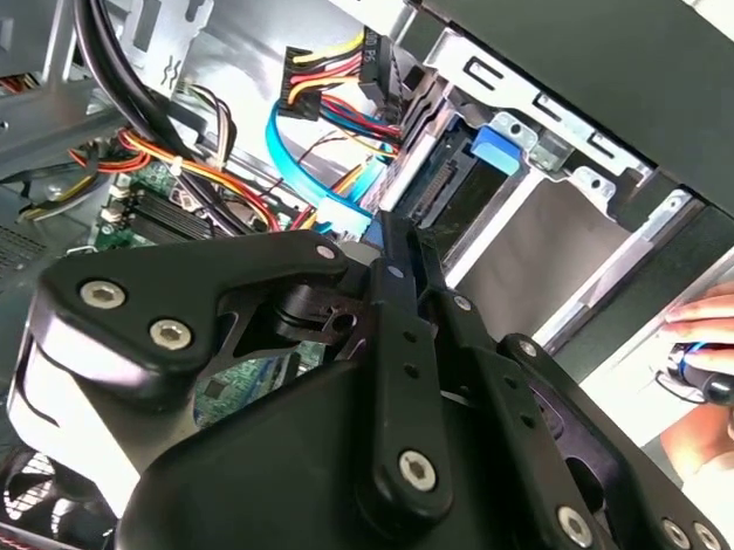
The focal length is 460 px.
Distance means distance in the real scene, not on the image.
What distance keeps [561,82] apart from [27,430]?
0.15 m

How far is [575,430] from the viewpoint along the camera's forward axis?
0.326 feet

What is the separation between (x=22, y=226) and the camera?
318mm

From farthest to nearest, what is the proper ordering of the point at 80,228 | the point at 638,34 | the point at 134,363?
the point at 80,228 → the point at 638,34 → the point at 134,363

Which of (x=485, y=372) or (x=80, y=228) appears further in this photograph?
(x=80, y=228)

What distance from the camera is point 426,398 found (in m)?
0.08

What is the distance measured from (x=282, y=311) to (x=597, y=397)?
1.311ft

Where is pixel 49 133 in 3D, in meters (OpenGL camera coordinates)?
(-0.153, 0.068, -0.220)

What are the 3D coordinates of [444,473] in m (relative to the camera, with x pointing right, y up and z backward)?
(0.011, -0.028, -0.065)

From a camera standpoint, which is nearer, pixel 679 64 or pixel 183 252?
pixel 183 252

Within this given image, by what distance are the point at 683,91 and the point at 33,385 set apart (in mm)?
173

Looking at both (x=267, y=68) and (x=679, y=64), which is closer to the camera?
(x=679, y=64)

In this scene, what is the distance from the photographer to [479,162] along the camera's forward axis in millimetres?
166

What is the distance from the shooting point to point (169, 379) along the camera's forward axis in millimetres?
66

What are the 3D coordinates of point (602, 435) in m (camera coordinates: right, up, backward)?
(0.048, -0.033, -0.095)

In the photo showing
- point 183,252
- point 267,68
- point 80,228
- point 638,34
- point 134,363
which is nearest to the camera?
point 134,363

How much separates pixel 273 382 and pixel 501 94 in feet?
0.87

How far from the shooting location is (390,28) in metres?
0.13

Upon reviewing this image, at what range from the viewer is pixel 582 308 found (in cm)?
17.7

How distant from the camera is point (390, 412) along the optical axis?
7.1 centimetres

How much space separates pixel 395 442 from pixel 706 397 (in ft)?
1.34

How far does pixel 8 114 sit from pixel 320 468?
0.21 meters

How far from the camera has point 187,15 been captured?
231mm
